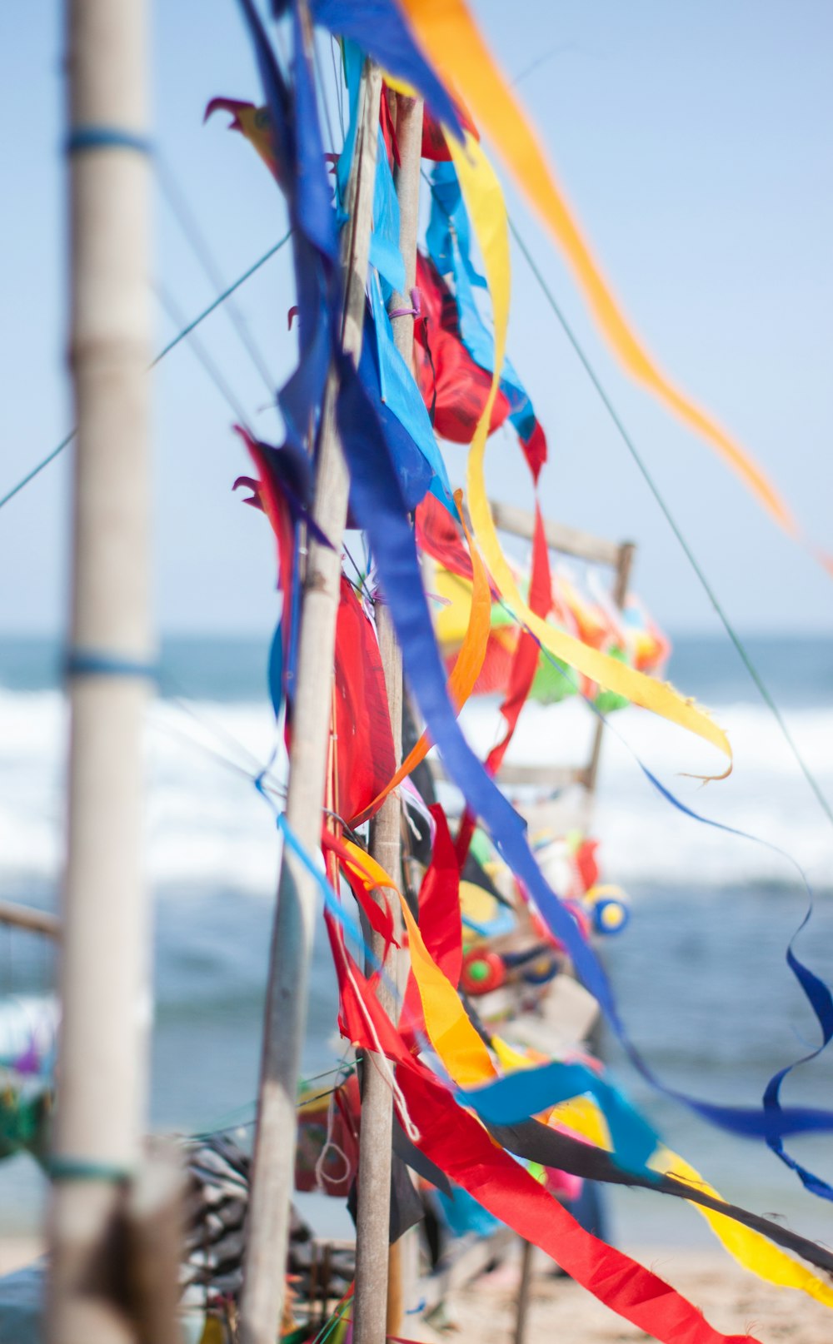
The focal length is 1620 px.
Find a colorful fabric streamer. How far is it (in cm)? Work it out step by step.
Pixel: (478, 505)
Edge pixels: (451, 151), (731, 759)
Size in the image = √((731 - 451)² + (759 - 151)²) = 669 px
True size ≈ 88.7 cm
Depth = focal length × true size / size in the image = 1620 × 88.7 / 669 = 214.8 cm
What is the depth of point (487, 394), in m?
2.463
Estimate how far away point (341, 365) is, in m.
1.826
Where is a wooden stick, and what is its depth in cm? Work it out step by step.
Pixel: (620, 601)
Edge pixels: (590, 794), (628, 542)
Size in the image = √((628 - 590)² + (794 - 542)²) = 255 px
True size ≈ 66.6 cm
Depth = focal length × true size / size in the image = 1620 × 66.6 / 255 = 423.1 cm
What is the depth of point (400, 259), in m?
2.132
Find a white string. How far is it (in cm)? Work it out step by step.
Pixel: (385, 1066)
Edge pixels: (346, 961), (416, 1142)
Size in the image = √((416 - 346)² + (1142 - 961)²) = 194 px
True size ≈ 25.2 cm
Depth = focal length × true size / size in the image = 1620 × 25.2 / 194 = 210.4 cm
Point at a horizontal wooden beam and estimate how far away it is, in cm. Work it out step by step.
Pixel: (531, 774)
Edge pixels: (431, 770), (586, 777)
Size in the image = √((586 - 431)² + (777 - 770)²) = 155 px
True size ≈ 38.6 cm
Depth = focal length × true size / size in the image = 1620 × 38.6 / 155 = 403.4 cm
